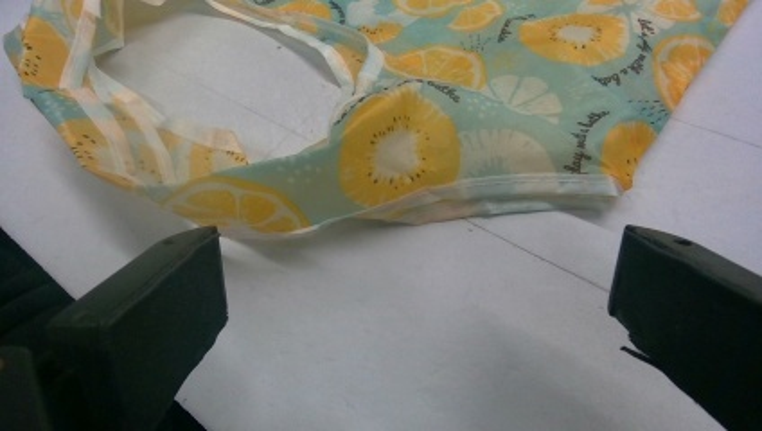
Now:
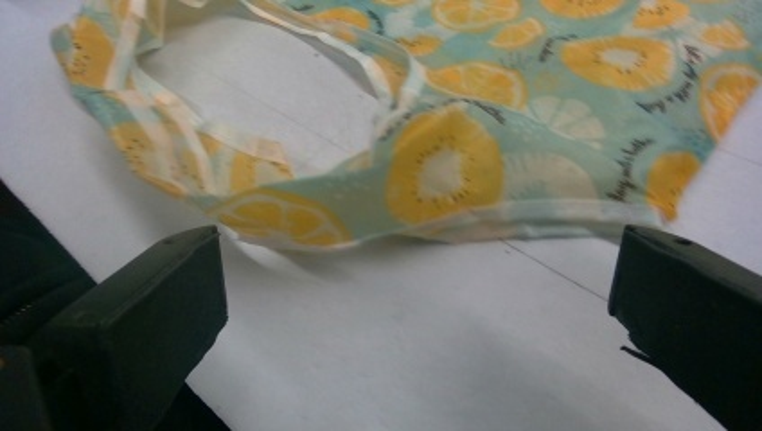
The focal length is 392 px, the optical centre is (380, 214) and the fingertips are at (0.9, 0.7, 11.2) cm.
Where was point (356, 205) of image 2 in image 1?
[311, 189]
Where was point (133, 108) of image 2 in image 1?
[85, 105]
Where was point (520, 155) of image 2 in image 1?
[476, 132]
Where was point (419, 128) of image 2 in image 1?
[371, 109]
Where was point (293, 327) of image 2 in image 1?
[258, 316]
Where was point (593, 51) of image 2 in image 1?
[551, 29]
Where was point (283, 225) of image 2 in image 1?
[238, 213]
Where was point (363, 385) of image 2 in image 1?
[329, 368]
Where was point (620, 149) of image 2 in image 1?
[577, 123]
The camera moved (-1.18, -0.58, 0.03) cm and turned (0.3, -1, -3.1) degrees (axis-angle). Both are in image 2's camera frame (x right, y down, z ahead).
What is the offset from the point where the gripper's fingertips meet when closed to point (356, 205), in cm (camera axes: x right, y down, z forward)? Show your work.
In image 1: (311, 189)
Lens distortion: small
With the camera's turn undone = (311, 189) rotated by (-0.3, 1, 3.1) degrees = (319, 188)
Parallax in x = 319 - 356 = -37 px
Pixels from centre = 319 - 380 = -61 px
Depth = (focal length * move right - pixels from centre * move ahead) / parallax = (392 * (-1.18) - (-61) * 0.03) / (-37) = (-462.56 - (-1.83)) / (-37) = -460.73 / (-37) = 12.5 cm
Right of the camera = (x - centre x) * depth / focal length = (356 - 380) * 12.5 / 392 = -0.8 cm
Down from the camera = (y - centre y) * depth / focal length = (205 - 214) * 12.5 / 392 = -0.3 cm
Offset = (right, down, depth) - fingertips = (-0.8, -0.3, 12.5) - (0.9, 0.7, 11.2) = (-1.7, -1.0, 1.3) cm
Between the fingers? no
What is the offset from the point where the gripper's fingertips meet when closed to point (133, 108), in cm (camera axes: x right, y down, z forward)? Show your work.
In image 1: (85, 105)
Lens distortion: small
With the camera's turn undone = (85, 105) rotated by (-0.3, 1, 3.1) degrees = (102, 93)
Parallax in x = 102 - 133 = -31 px
Pixels from centre = 102 - 380 = -278 px
Depth = (focal length * move right - pixels from centre * move ahead) / parallax = (392 * (-1.18) - (-278) * 0.03) / (-31) = (-462.56 - (-8.34)) / (-31) = -454.22 / (-31) = 14.7 cm
Right of the camera = (x - centre x) * depth / focal length = (133 - 380) * 14.7 / 392 = -9.3 cm
Down from the camera = (y - centre y) * depth / focal length = (108 - 214) * 14.7 / 392 = -4.0 cm
Offset = (right, down, depth) - fingertips = (-9.3, -4.0, 14.7) - (0.9, 0.7, 11.2) = (-10.2, -4.7, 3.5) cm
Between the fingers? no
